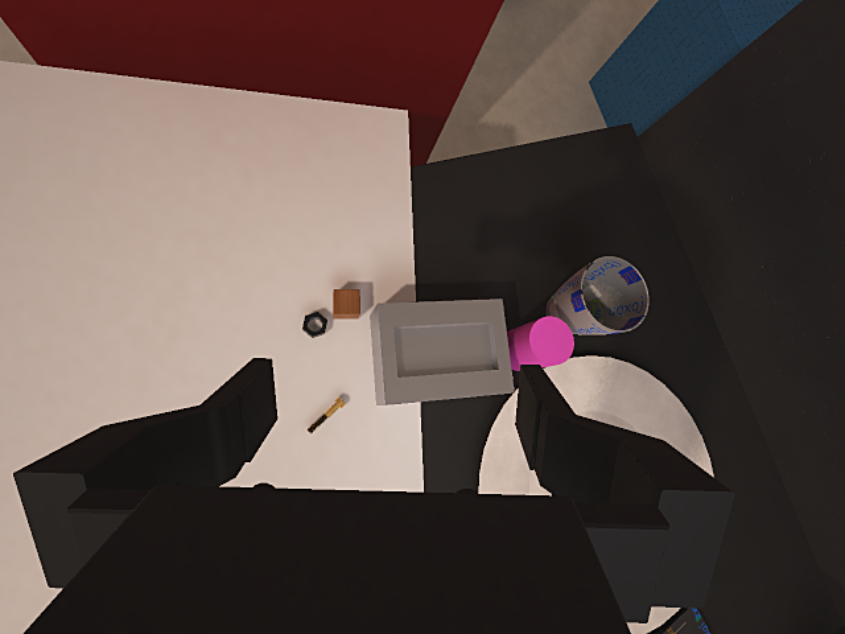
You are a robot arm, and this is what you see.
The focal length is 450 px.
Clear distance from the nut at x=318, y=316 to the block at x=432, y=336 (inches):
1.5 in
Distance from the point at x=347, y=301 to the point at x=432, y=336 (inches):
3.1 in
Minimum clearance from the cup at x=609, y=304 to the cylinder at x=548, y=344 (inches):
0.5 in
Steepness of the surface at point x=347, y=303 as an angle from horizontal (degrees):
0 degrees
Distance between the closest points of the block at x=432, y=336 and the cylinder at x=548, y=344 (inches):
0.5 in
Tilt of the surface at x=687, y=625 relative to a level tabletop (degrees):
0 degrees
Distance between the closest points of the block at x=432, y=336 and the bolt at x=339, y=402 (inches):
1.1 in
